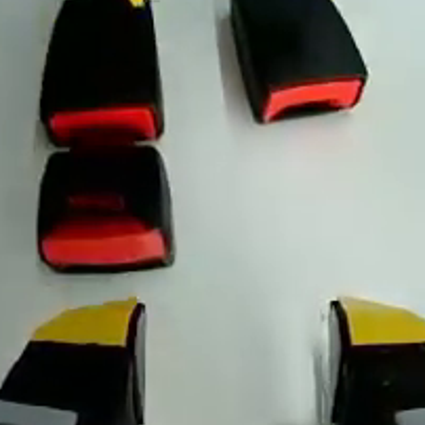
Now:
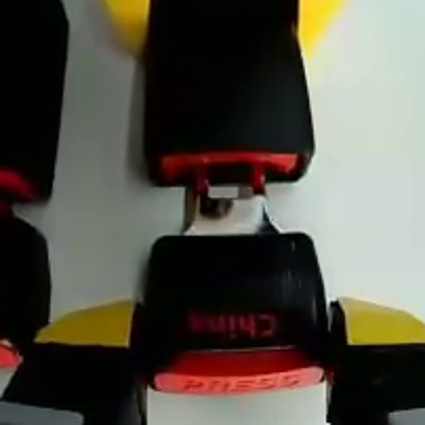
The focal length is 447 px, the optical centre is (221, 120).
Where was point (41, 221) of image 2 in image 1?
[151, 153]
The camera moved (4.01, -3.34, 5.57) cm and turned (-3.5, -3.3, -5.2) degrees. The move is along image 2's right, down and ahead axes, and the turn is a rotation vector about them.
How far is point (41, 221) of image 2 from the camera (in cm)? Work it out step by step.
Match in image 1: (151, 153)
Lens distortion: too large to triangulate
Depth: about 13.7 cm
